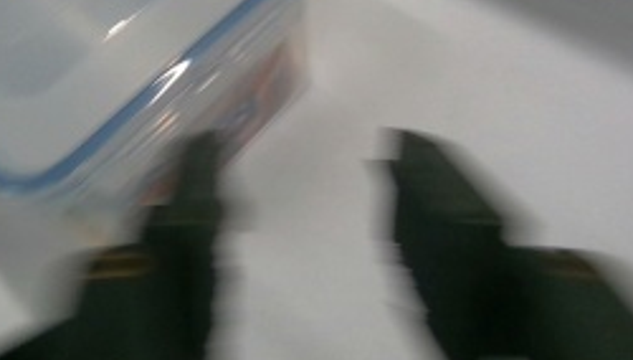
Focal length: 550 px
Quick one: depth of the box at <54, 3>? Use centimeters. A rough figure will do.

around 16 cm

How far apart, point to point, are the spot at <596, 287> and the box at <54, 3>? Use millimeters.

around 157 mm

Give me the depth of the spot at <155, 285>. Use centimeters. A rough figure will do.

around 7 cm

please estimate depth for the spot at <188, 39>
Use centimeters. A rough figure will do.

around 15 cm

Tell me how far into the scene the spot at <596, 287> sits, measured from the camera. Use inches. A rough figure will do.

around 3 in

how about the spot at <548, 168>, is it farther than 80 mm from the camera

yes

